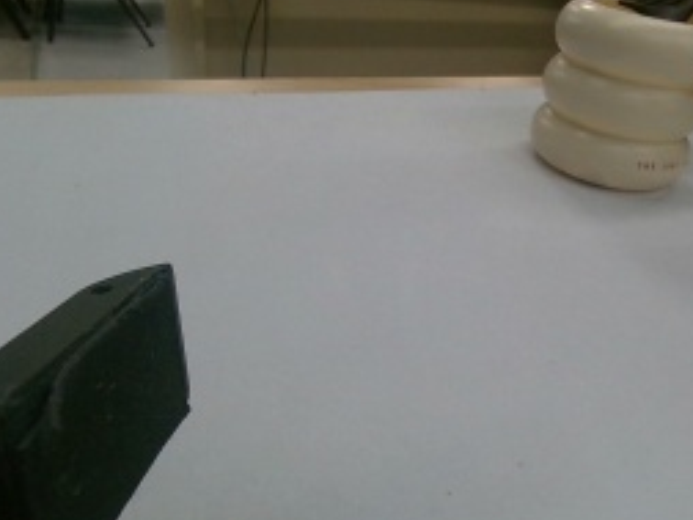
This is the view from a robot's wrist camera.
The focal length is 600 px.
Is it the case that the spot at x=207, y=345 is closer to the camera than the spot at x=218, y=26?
Yes.
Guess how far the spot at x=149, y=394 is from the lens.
8.4 centimeters.
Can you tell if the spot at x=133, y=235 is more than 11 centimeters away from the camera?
Yes.
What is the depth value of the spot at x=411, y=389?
19.9 centimeters.
